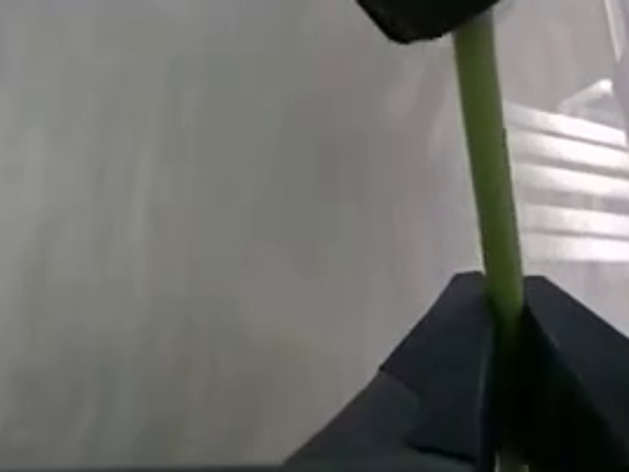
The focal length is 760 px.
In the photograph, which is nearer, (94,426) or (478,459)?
(478,459)

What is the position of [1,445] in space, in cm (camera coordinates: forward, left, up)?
(9.6, 3.6, -2.4)

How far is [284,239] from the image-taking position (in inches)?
4.77

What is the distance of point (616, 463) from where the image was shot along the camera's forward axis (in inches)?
2.35

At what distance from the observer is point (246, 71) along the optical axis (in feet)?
0.410

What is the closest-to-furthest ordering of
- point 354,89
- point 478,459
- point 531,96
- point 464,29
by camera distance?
point 478,459
point 464,29
point 354,89
point 531,96

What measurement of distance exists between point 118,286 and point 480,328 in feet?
0.163

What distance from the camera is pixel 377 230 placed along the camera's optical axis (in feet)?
0.428

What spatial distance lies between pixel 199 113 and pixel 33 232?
0.099ft

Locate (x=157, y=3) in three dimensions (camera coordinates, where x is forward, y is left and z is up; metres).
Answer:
(0.120, 0.024, 0.036)

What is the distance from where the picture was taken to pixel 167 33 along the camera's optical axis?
0.391 feet

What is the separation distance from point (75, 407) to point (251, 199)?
38 mm

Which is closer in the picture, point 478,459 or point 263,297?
point 478,459

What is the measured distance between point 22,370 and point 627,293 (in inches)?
4.75

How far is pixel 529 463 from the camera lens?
0.297ft

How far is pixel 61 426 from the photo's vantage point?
3.92 inches

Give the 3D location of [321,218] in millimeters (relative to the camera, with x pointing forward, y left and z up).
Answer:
(125, -2, 3)

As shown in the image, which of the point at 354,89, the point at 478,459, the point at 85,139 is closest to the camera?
the point at 478,459

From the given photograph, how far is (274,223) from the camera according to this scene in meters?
0.121

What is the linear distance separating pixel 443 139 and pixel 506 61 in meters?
0.030

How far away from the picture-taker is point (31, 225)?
0.103 m

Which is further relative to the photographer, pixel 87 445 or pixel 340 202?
pixel 340 202

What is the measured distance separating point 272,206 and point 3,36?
4.4 centimetres
